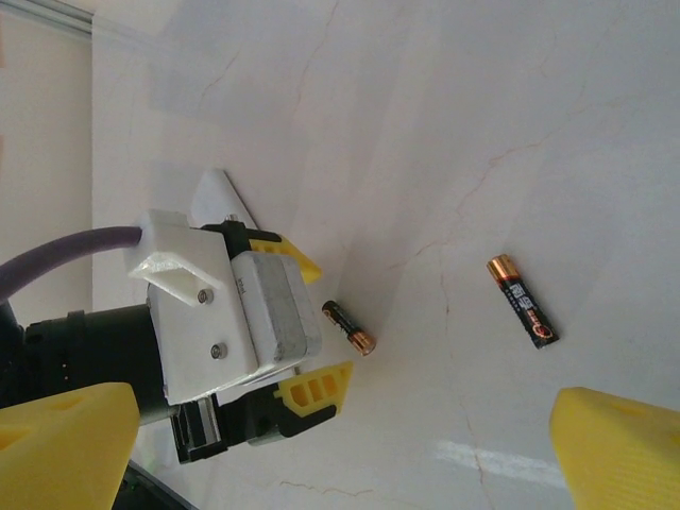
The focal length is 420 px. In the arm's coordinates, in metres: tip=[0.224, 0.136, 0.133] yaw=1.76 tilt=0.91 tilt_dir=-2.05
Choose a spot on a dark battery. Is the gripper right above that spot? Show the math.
Dark battery: at (504, 271)
Spot straight below the gripper: (537, 344)
Offset right in the image ≈ -0.013 m
Offset up in the image ≈ 0.031 m
Image right, in the arm's axes = (cos(yaw), sin(yaw)) = (cos(1.76), sin(1.76)) = (-0.188, 0.982)
Image up, in the arm's axes = (-sin(yaw), cos(yaw)) = (-0.982, -0.188)
Move = offset right * image right + offset up * image up = -0.013 * (-0.188, 0.982) + 0.031 * (-0.982, -0.188) = (-0.028, -0.019) m
Goal = tip + move = (0.224, 0.136) + (-0.028, -0.019) = (0.196, 0.117) m
Distance to move = sqrt((-0.028)^2 + (-0.019)^2) = 0.034 m
Lined up (within 0.02 m)? 0.034 >= 0.02, so no
